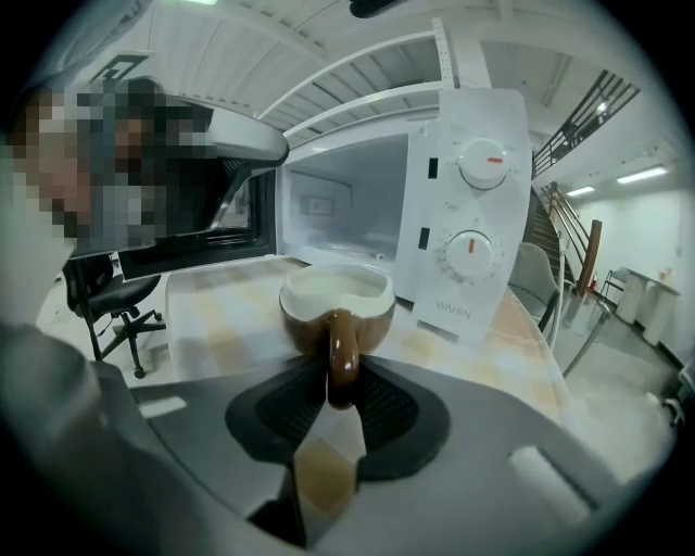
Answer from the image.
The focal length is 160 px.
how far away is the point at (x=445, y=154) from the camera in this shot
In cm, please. ~11.5 centimeters.
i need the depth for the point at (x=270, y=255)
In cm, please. ~37.4 centimeters.
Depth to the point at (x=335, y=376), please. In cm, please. ~8.7 centimeters.
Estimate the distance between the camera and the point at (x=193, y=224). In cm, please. ~11.1 centimeters.
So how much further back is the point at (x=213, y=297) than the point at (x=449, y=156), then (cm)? ~8.8 centimeters.
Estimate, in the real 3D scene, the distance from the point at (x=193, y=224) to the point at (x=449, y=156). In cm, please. ~23.3 centimeters.
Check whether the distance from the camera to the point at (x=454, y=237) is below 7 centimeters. Nope.
